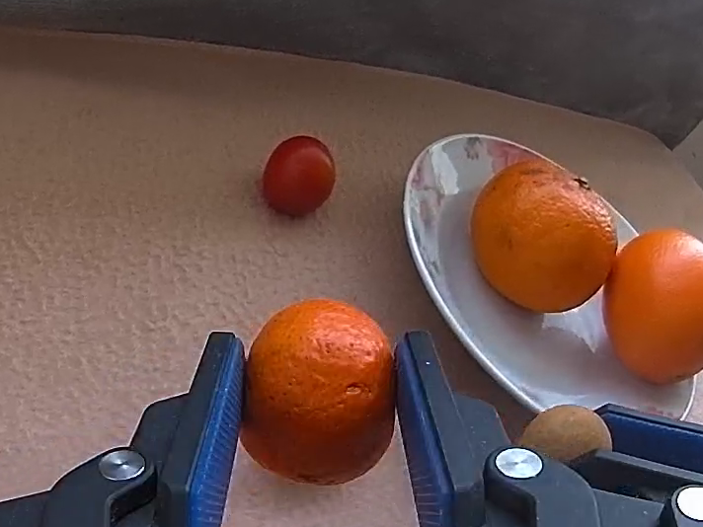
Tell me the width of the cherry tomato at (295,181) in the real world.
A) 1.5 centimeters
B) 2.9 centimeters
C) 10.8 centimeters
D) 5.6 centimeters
B
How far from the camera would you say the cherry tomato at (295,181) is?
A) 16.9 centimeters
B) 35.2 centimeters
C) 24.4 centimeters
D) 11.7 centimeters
C
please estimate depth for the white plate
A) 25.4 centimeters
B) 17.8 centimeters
A
